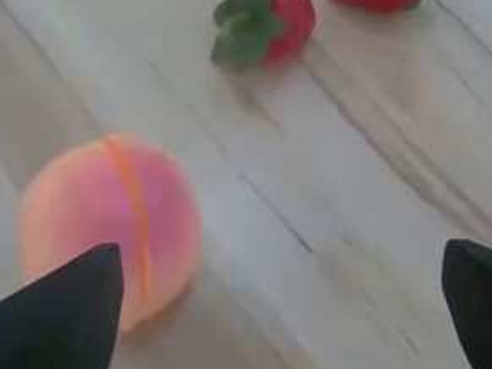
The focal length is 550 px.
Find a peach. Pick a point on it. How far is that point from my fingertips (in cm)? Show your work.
Where the fingertips would meet: pixel (285, 262), depth ≈ 10.9 cm
Peach: pixel (114, 231), depth ≈ 13.9 cm
Forward = object depth - fingertip depth = 13.9 - 10.9 = 3.0 cm
Right of the fingertips ≈ -4.0 cm
Down from the fingertips ≈ -0.3 cm
Total distance = √(forward² + right² + down²) = √(3.0² + (-4.0)² + (-0.3)²) = 5.0 cm
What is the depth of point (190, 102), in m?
0.204
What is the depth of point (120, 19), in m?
0.214
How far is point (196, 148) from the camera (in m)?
0.198
